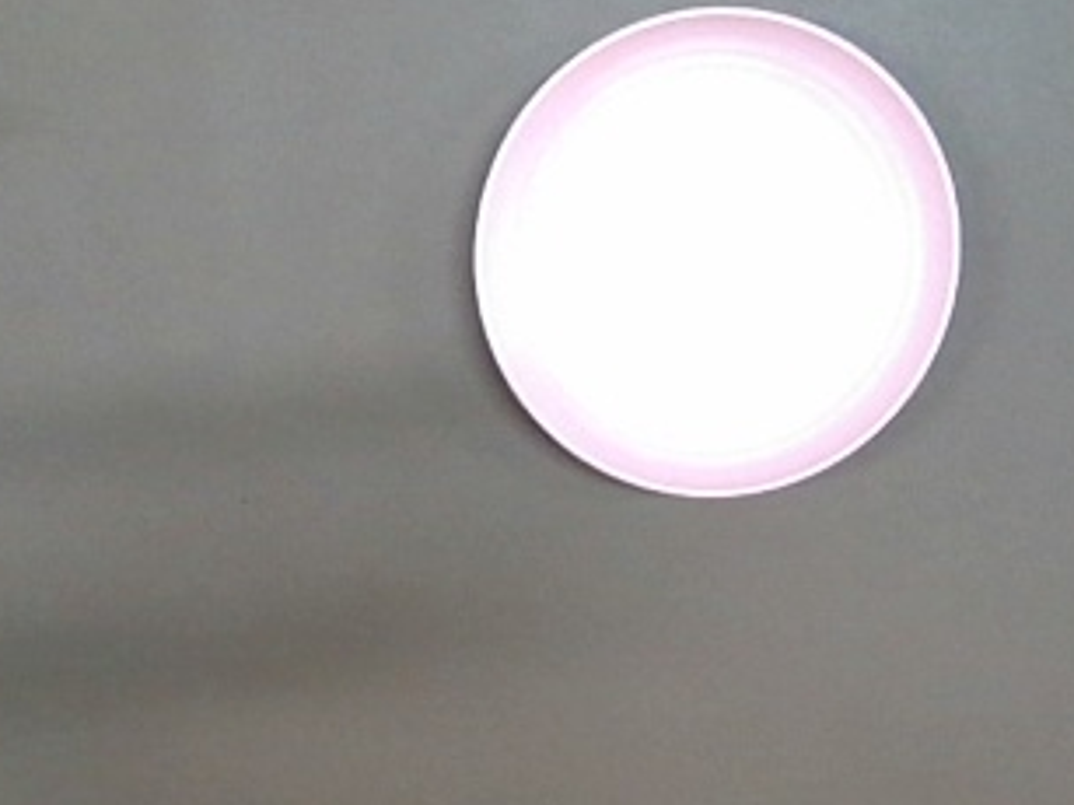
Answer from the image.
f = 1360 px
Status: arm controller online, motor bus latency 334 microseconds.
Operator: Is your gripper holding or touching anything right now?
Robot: No gripper is visible in this view, and nothing is seen being held or touched.
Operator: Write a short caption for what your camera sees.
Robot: A round, pink-rimmed white plate on a plain grey surface.
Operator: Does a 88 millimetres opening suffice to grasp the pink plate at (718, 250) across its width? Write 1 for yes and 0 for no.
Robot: 0
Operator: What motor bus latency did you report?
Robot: 334 microseconds
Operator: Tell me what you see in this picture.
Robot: I see a round plate with a brightly lit, washed-out white centre and a pale pink rim, on a plain grey surface with some soft shadows on the left.
